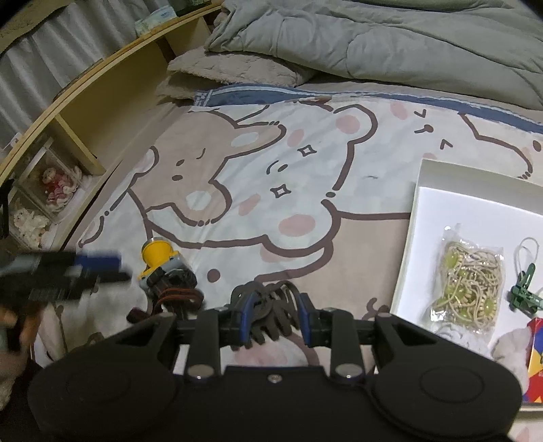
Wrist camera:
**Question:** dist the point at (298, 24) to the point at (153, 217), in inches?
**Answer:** 24.4 inches or so.

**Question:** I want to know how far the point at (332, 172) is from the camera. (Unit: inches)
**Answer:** Roughly 15.0 inches.

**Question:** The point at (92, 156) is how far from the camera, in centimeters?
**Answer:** About 56.2 centimeters from the camera.

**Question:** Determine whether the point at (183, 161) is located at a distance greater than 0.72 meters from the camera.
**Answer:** No.

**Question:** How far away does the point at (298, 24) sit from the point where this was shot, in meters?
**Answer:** It's about 0.509 meters away.

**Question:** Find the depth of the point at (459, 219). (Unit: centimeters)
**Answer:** About 26.5 centimeters.

